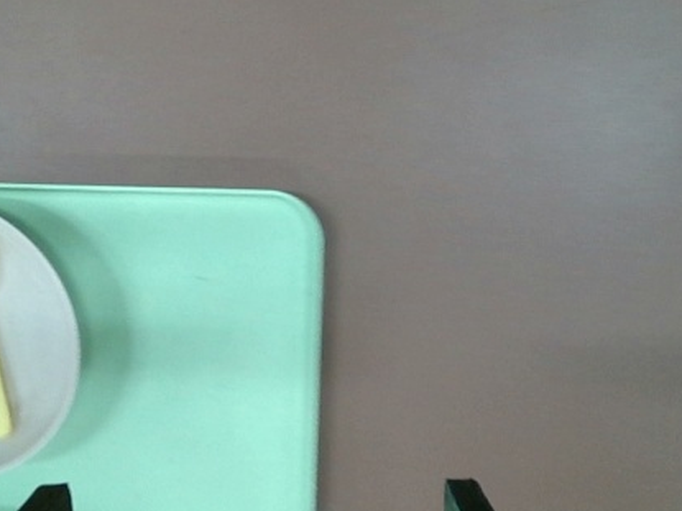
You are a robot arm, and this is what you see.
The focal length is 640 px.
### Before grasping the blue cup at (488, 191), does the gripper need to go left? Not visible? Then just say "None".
None

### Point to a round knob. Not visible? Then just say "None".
None

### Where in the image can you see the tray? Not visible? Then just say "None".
(198, 359)

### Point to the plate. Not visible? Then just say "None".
(27, 309)

